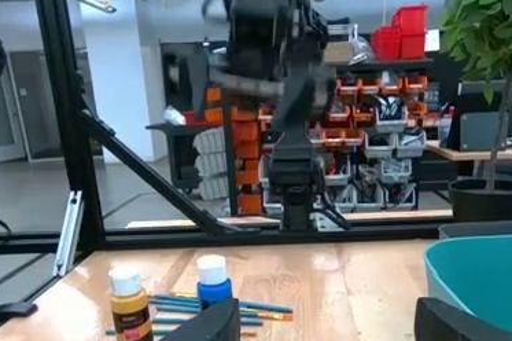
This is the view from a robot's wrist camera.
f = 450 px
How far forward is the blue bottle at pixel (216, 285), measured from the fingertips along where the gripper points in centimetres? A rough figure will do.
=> 28
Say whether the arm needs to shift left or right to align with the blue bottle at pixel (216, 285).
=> left
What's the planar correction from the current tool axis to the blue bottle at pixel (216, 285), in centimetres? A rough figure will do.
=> 7 left and 13 down
